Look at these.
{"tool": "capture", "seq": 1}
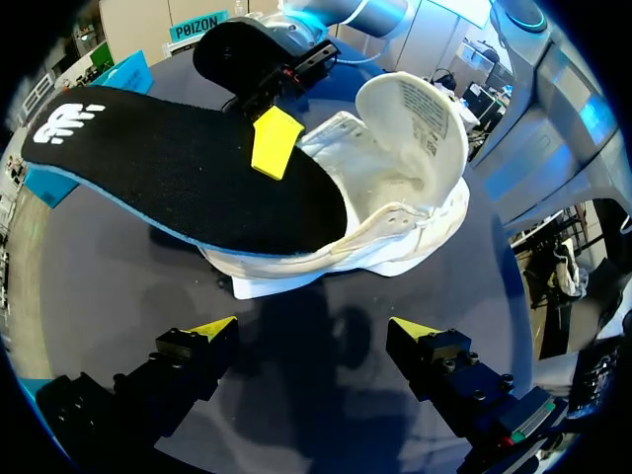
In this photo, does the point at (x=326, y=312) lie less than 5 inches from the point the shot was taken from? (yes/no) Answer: no
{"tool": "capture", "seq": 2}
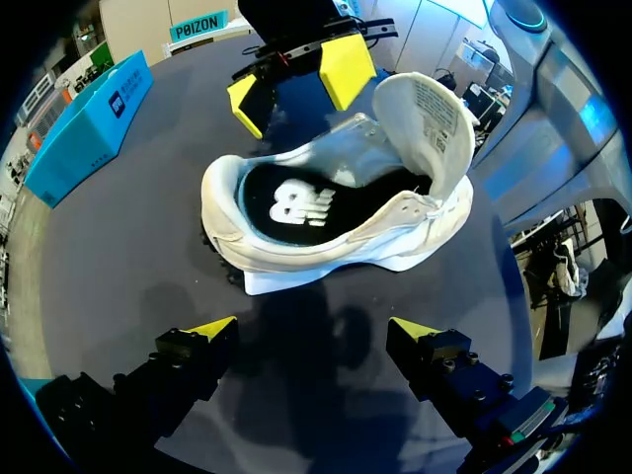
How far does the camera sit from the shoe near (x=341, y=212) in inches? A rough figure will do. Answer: approximately 6 inches
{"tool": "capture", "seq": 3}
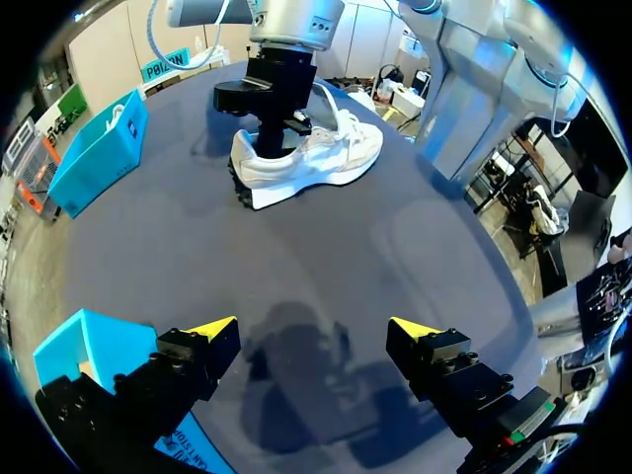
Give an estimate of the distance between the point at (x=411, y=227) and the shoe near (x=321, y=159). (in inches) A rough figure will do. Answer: approximately 7 inches
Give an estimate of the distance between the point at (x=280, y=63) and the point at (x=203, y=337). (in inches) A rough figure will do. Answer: approximately 10 inches
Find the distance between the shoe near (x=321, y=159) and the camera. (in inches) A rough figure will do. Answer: approximately 12 inches
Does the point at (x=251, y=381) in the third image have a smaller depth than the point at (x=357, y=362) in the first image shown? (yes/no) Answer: no
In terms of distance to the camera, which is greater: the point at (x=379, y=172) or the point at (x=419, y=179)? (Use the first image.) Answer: the point at (x=379, y=172)
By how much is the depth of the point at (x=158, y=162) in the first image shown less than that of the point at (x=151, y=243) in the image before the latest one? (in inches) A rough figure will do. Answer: 5 inches
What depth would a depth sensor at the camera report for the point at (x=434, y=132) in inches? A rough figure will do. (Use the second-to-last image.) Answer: approximately 4 inches
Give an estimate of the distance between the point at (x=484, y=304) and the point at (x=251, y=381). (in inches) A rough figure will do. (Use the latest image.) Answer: approximately 16 inches
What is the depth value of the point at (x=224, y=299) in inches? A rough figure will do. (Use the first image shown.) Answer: approximately 7 inches
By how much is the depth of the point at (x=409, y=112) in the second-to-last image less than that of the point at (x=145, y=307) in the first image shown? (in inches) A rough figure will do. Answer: 3 inches
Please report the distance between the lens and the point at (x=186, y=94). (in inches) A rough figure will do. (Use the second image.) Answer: approximately 12 inches
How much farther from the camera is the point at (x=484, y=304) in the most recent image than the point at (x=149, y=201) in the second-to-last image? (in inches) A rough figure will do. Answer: 3 inches
